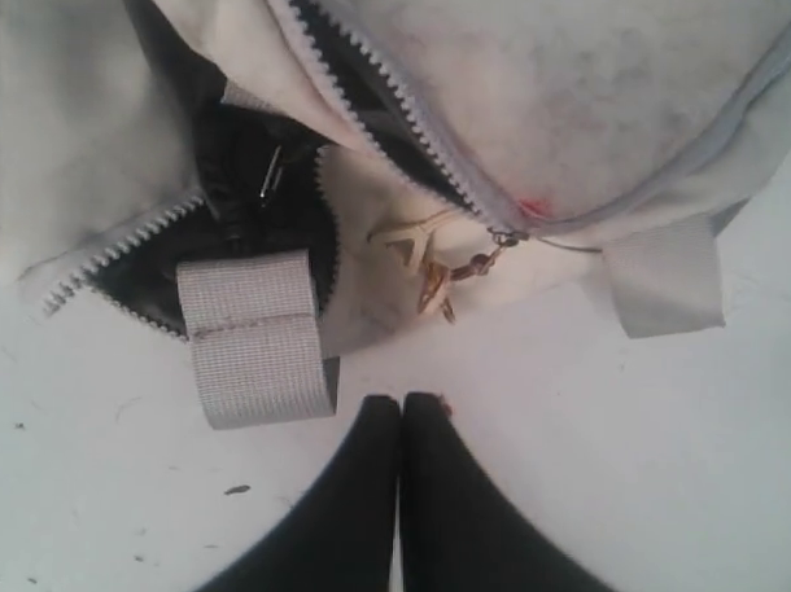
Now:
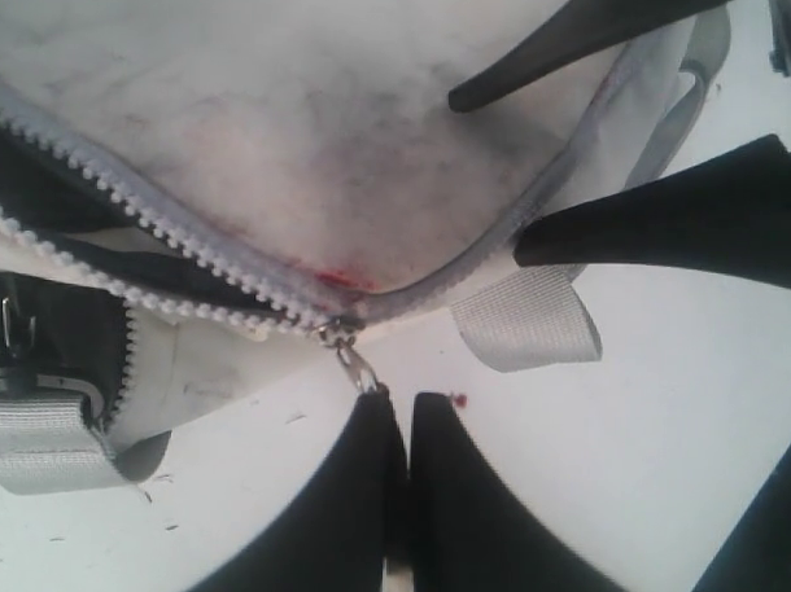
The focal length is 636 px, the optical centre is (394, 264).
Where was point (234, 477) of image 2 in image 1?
hidden
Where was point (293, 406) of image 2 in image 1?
hidden
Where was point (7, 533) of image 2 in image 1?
[173, 536]
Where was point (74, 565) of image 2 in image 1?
hidden
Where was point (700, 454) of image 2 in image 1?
[784, 518]
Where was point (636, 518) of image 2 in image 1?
[726, 577]
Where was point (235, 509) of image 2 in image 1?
hidden
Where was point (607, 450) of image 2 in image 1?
[705, 507]
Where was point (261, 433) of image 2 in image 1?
hidden
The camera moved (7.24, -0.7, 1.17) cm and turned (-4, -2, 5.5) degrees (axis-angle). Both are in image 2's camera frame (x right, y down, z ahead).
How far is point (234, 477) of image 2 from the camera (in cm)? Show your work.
In image 1: hidden, so can't triangulate
Estimated depth ≈ 24.7 cm
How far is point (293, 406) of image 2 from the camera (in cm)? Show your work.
In image 1: hidden, so can't triangulate
Estimated depth ≈ 25.7 cm
